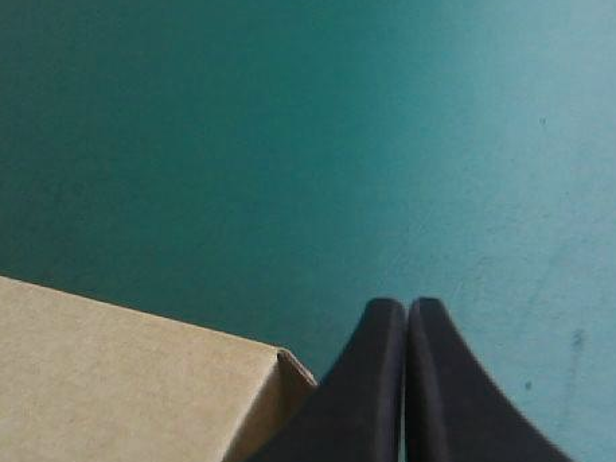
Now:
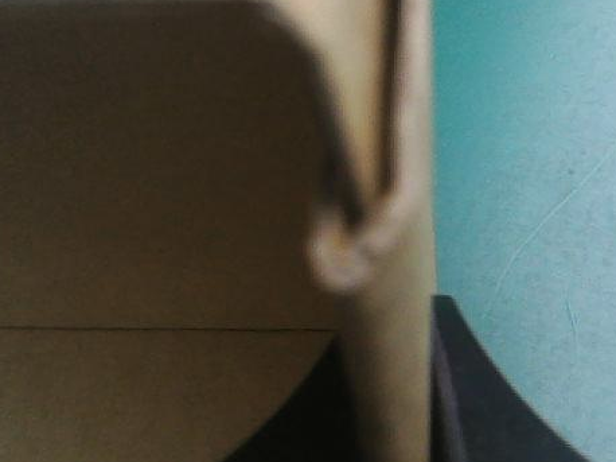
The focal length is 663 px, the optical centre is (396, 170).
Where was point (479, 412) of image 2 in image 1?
on the gripper
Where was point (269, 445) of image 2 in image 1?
on the gripper
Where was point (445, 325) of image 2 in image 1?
on the gripper
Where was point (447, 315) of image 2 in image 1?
on the gripper
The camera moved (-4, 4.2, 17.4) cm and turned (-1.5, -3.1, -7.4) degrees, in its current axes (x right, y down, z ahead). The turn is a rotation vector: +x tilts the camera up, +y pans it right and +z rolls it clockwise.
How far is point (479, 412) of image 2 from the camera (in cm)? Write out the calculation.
In image 1: it moves with the camera, so can't triangulate
Estimated depth ≈ 8.2 cm
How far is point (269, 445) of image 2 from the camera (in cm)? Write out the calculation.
In image 1: it moves with the camera, so can't triangulate
Estimated depth ≈ 7.4 cm
